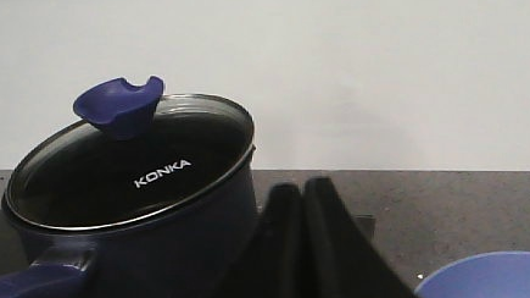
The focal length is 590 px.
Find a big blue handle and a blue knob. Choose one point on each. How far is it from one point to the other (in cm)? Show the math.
Big blue handle: pixel (43, 287), depth ≈ 31.4 cm
Blue knob: pixel (120, 108), depth ≈ 40.6 cm
Gap in the image plane ≈ 8.7 cm
Depth gap = 40.6 - 31.4 = 9.2 cm
Straight-line distance = √(gap in the image plane² + depth gap²) = √(8.7² + 9.2²) = 12.7 cm
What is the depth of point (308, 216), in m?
0.096
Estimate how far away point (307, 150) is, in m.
0.692
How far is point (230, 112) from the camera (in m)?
0.468
